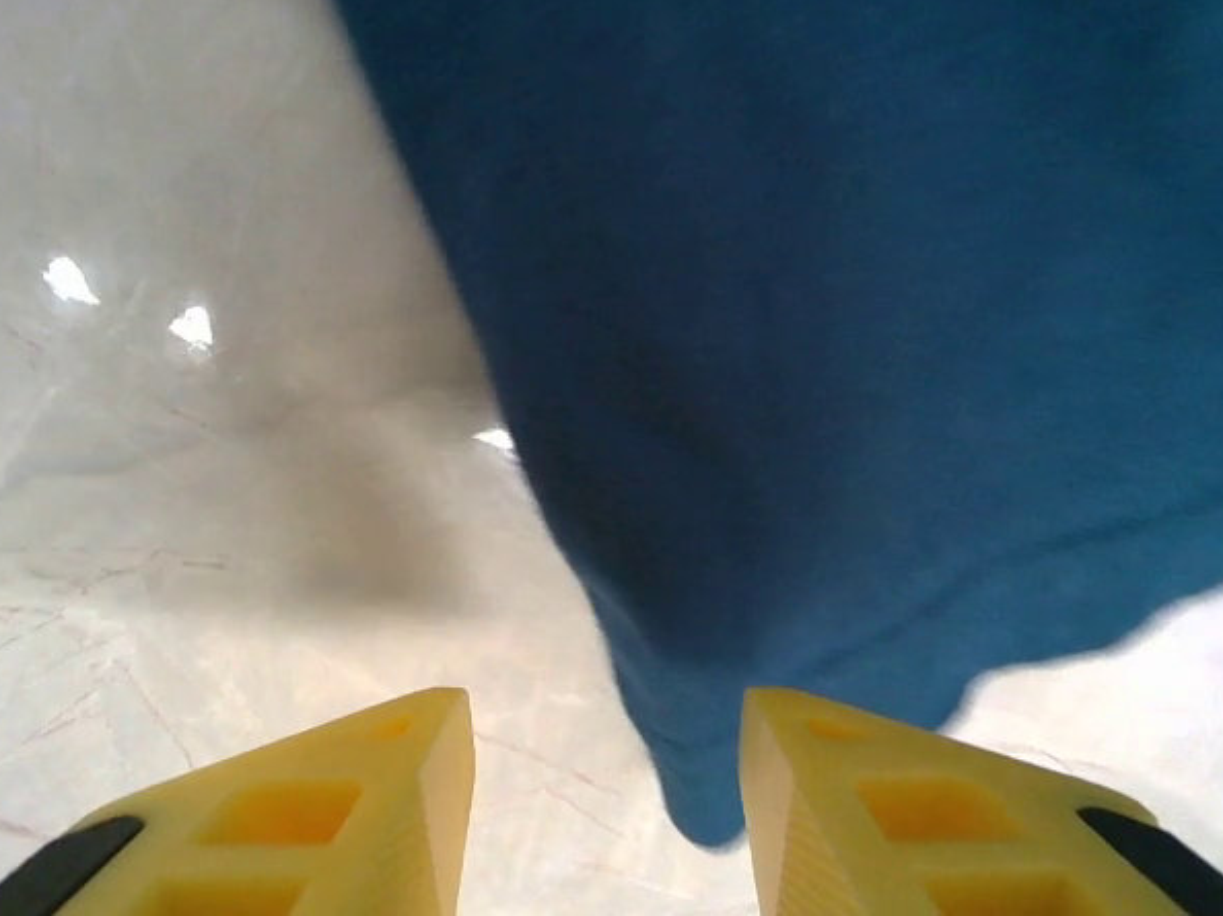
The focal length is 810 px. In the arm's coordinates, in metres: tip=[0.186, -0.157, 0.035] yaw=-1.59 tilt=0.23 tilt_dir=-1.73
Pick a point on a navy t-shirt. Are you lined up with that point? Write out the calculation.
Navy t-shirt: pixel (880, 299)
Spot straight below the gripper: (569, 612)
Gap right in the image ≈ 0.037 m
Gap up in the image ≈ 0.044 m
Image right, in the arm's axes = (cos(yaw), sin(yaw)) = (cos(-1.59), sin(-1.59)) = (-0.019, -1.000)
Image up, in the arm's axes = (-sin(yaw), cos(yaw)) = (1.000, -0.019)
Move = gap right × image right + gap up × image up = 0.037 × (-0.019, -1.000) + 0.044 × (1.000, -0.019) = (0.043, -0.038) m
Target = tip + move = (0.186, -0.157) + (0.043, -0.038) = (0.229, -0.195) m
Distance to move = √(0.043² + (-0.038)²) = 0.057 m
Lined up (within 0.02 m)? 0.057 ≥ 0.02, so no
